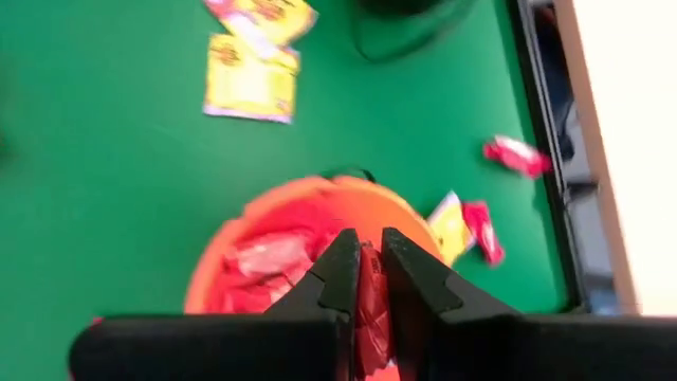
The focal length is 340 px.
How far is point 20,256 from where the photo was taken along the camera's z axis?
255mm

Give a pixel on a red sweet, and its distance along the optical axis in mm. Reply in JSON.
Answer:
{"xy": [367, 302], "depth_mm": 83}

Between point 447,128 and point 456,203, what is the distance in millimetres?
93

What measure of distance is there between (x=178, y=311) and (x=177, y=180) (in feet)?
0.372

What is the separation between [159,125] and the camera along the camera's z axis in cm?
29.5

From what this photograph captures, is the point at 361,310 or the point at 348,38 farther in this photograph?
the point at 348,38

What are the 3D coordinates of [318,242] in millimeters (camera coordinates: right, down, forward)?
(-12, 37, 235)

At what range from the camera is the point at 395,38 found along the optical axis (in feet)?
1.287

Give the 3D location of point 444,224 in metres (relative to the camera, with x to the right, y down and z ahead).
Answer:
(0.121, 0.040, 0.383)

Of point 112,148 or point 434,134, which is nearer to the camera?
point 112,148

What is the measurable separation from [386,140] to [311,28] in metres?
0.142

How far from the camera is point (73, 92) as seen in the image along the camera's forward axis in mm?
273

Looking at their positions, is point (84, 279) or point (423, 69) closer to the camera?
point (84, 279)

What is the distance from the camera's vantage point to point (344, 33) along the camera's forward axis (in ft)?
1.206

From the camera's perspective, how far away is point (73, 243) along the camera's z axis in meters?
0.268

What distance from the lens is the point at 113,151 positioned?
0.923ft

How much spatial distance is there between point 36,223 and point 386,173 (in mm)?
312

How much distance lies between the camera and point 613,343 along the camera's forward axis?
0.034 m
